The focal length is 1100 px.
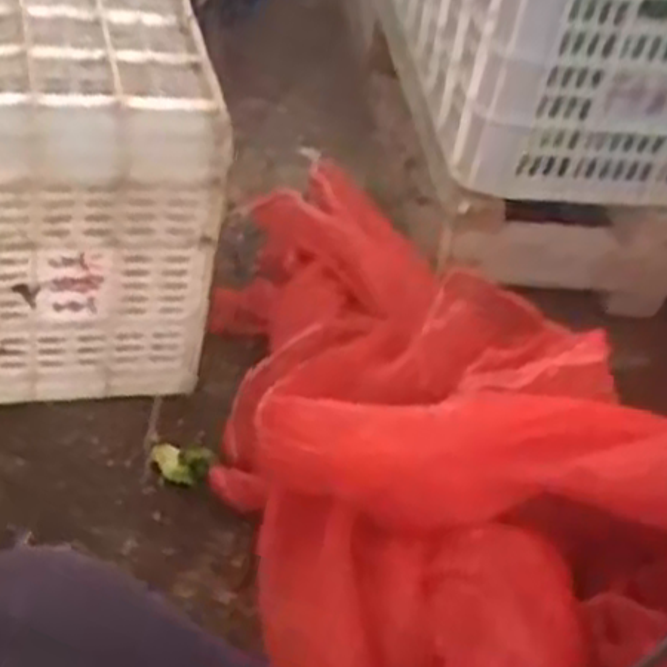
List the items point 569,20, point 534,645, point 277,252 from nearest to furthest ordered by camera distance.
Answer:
point 534,645 → point 569,20 → point 277,252

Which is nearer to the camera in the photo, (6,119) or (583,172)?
(6,119)

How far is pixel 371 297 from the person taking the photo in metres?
1.312

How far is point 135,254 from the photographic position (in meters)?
1.008

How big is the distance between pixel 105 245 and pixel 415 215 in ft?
1.674

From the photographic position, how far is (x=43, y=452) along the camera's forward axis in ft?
3.571

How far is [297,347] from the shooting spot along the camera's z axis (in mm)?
1196

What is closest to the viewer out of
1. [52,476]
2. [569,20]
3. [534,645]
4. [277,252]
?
[534,645]

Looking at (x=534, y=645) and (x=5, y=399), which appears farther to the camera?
(x=5, y=399)

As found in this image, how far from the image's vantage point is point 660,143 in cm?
132.9

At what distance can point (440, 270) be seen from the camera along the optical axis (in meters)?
1.273

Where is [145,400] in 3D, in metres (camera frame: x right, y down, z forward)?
(-0.194, 0.070, 1.123)

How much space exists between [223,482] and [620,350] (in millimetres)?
618

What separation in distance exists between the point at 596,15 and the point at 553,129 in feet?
0.462

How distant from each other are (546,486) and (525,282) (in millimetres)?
492

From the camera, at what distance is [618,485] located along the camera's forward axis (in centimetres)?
89.7

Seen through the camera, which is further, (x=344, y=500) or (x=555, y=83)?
(x=555, y=83)

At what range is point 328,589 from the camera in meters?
0.845

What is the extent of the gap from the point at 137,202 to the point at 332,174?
405mm

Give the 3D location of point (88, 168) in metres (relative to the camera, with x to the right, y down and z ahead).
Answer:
(-0.212, -0.143, 0.941)

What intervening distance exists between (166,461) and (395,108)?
2.023 feet

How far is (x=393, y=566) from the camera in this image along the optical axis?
0.852 metres

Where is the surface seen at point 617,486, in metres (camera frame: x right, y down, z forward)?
(0.225, 0.123, 0.898)
